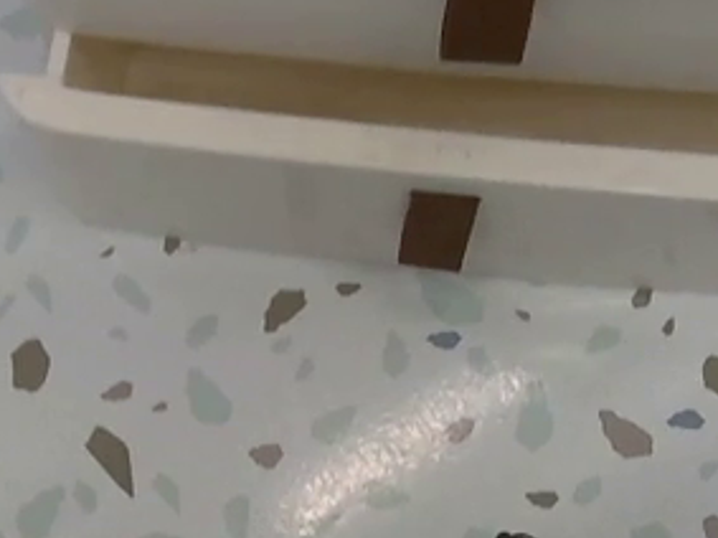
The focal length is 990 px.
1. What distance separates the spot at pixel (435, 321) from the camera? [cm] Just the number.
35.0
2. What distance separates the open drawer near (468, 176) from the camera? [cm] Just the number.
28.5
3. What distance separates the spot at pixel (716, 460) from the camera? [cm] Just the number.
33.8
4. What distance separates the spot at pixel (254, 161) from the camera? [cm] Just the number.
28.7
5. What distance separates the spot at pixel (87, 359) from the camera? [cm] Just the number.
33.9
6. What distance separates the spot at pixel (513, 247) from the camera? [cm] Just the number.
32.9
